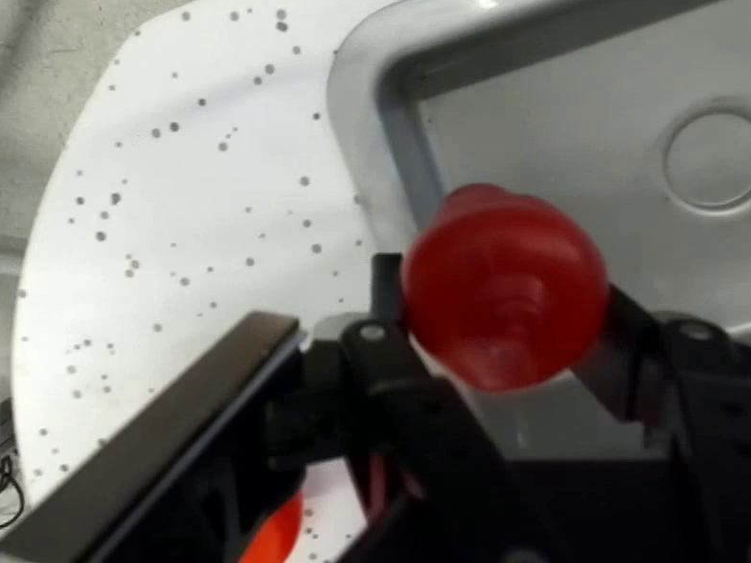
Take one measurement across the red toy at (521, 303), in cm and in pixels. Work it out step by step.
Physical size ≈ 3.8 cm
Endpoints: (423, 235), (588, 349)
Apparent size = √((588 − 423)² + (349 − 235)²) = 201 px
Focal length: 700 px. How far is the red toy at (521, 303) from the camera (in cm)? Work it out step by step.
Depth = focal length × physical size / apparent size = 700 × 3.8 / 201 = 13.2 cm
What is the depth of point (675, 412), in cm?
9.7
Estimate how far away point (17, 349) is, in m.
0.249
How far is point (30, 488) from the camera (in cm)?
26.4
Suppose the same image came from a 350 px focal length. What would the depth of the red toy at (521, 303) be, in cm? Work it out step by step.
Depth = focal length × physical size / apparent size = 350 × 3.8 / 201 = 6.6 cm
